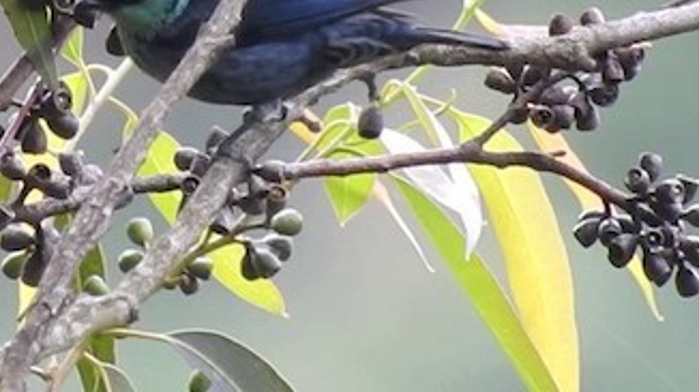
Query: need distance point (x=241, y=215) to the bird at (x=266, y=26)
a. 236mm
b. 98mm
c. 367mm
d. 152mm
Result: a. 236mm
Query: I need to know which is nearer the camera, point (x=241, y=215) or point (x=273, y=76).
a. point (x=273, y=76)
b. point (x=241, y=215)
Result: b. point (x=241, y=215)
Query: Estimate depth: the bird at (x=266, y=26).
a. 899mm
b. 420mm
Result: a. 899mm
